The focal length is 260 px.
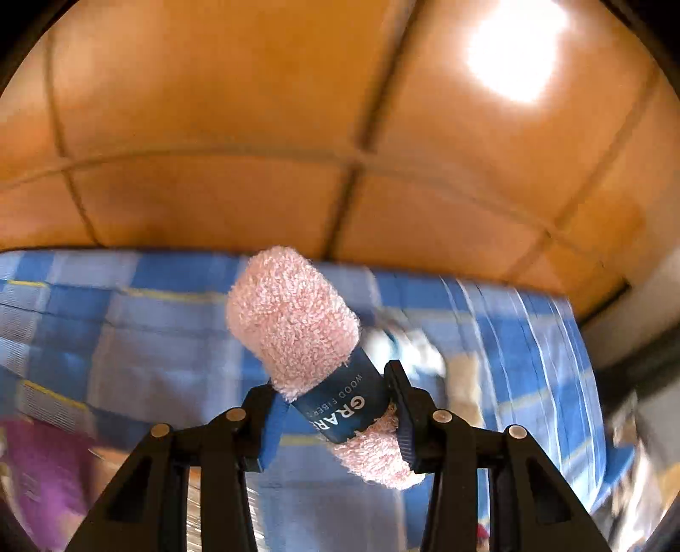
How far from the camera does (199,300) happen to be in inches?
11.12

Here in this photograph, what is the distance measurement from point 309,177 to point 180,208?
164 millimetres

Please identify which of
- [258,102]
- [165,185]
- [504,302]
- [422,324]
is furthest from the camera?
[504,302]

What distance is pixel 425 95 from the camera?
7.19 inches

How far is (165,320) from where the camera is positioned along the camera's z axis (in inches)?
10.09

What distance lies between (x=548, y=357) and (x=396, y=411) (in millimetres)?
505

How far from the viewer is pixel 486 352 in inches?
14.07

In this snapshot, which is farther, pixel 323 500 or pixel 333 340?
pixel 323 500

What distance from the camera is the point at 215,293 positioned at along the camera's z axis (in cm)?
29.4

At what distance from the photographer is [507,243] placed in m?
0.38

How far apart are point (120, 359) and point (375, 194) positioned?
0.36 m

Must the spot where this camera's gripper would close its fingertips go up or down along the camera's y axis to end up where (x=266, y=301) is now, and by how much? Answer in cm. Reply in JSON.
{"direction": "up", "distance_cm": 3.3}

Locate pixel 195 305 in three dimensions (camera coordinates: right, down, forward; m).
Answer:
(-0.169, 0.011, 0.278)

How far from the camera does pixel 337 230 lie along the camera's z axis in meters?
0.34

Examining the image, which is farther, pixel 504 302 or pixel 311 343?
pixel 504 302

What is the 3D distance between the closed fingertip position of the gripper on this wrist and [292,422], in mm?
153

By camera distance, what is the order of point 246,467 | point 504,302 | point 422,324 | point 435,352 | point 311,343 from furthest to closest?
point 504,302 → point 422,324 → point 435,352 → point 311,343 → point 246,467

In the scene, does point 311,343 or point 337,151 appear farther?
point 337,151

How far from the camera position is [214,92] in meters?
0.16

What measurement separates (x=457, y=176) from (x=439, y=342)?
22.3 cm

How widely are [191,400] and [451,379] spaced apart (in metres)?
0.31

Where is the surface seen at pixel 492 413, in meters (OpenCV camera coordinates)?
(0.224, 0.170, 0.303)

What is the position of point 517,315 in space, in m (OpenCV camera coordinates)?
(0.355, 0.037, 0.428)

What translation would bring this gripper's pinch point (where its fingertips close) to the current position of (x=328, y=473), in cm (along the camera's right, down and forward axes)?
(-1.0, 14.5, 9.1)

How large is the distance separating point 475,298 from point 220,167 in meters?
0.43

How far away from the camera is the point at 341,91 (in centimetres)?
18.0

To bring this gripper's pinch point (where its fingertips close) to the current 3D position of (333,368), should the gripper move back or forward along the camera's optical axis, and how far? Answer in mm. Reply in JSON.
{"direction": "back", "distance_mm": 36}
